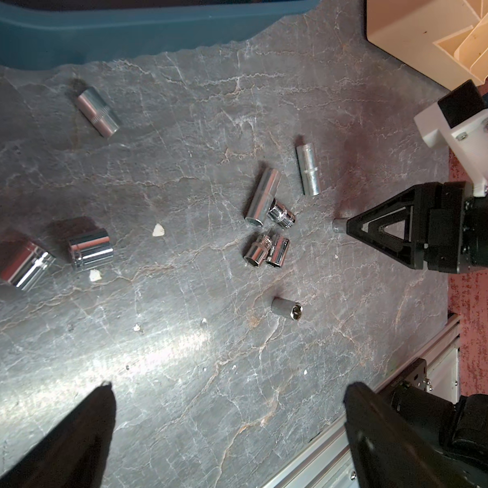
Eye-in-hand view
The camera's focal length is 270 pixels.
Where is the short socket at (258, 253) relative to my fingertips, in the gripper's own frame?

2.5 centimetres right, then 2.4 centimetres down, then 14.1 centimetres forward

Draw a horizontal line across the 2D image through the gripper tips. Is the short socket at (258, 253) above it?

yes

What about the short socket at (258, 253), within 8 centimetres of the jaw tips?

no

